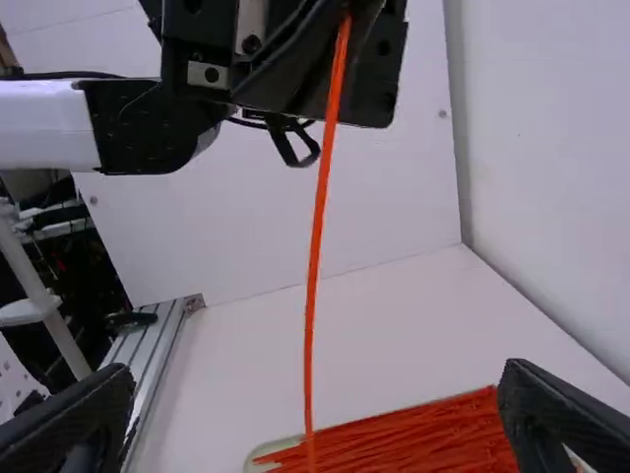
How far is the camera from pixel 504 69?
642 mm

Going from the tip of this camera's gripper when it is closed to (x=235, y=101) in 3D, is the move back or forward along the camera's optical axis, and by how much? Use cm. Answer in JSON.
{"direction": "forward", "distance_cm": 4.6}

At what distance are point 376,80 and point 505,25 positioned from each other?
0.601 m

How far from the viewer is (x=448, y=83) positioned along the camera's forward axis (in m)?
0.774

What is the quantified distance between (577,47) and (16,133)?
60.1 centimetres

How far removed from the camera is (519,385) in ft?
0.282

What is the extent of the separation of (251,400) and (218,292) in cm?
33.8

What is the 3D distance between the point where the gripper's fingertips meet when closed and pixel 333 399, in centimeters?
51.2

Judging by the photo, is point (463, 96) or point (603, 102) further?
point (463, 96)

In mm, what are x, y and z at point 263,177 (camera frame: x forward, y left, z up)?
(797, 109, 130)

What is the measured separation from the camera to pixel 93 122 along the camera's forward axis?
9.05 inches

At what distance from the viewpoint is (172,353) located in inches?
29.24

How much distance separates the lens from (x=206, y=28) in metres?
0.149

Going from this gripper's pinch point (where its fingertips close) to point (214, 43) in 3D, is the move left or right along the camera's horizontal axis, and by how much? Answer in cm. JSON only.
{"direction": "left", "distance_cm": 4.1}

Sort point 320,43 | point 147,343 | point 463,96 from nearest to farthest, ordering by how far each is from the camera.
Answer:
point 320,43
point 147,343
point 463,96

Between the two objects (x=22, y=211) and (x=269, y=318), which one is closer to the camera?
(x=269, y=318)

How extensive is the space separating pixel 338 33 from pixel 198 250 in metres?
0.787

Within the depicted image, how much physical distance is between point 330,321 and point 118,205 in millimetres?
490

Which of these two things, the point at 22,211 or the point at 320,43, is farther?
the point at 22,211

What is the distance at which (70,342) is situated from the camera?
3.787 feet

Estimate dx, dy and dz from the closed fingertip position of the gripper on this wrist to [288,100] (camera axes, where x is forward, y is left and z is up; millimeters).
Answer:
(43, 11, 85)

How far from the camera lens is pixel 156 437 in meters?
0.570

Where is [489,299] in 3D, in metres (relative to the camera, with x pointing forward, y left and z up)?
(0.704, -0.317, -0.106)

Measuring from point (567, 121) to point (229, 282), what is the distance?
2.285 ft

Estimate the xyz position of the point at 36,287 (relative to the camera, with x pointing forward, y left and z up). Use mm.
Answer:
(1049, 767, -127)

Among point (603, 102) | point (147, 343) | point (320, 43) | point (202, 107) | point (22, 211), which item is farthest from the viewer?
point (22, 211)

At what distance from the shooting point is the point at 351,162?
0.810 m
